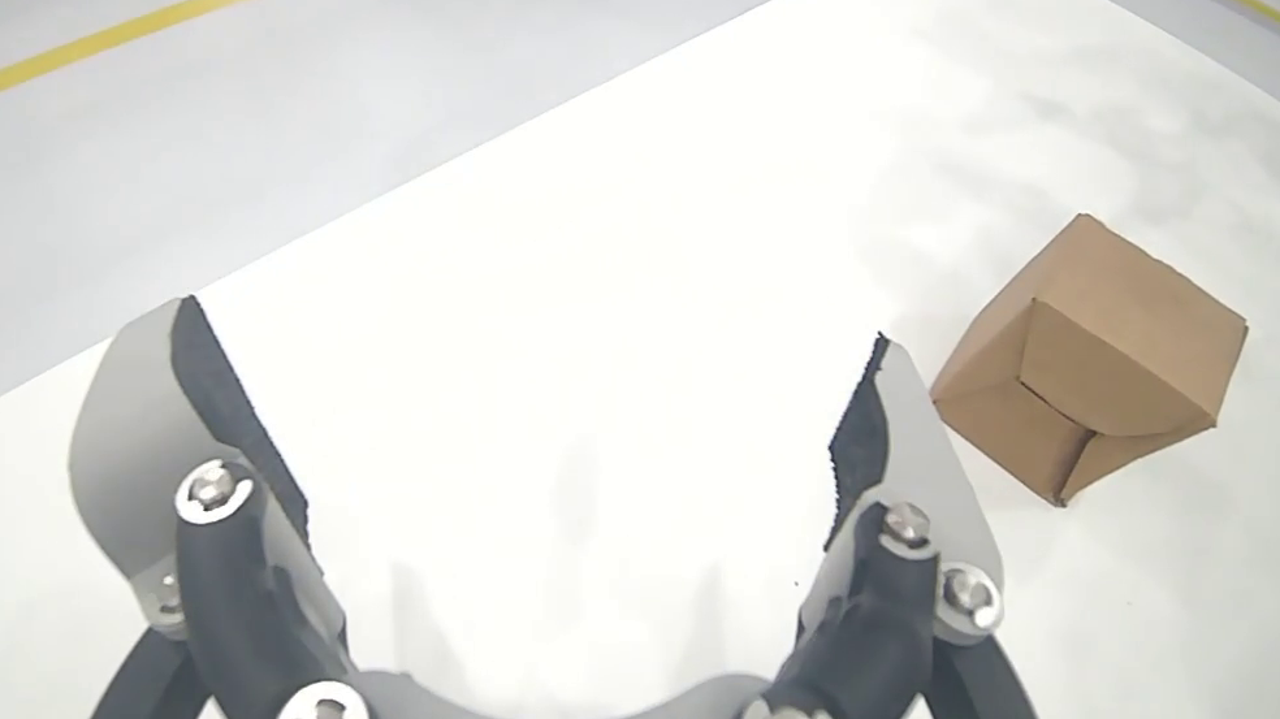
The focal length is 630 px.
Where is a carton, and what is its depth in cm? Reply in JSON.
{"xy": [1093, 355], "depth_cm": 23.6}
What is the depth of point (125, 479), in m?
0.083
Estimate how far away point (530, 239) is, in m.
0.345
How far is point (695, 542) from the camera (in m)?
0.260
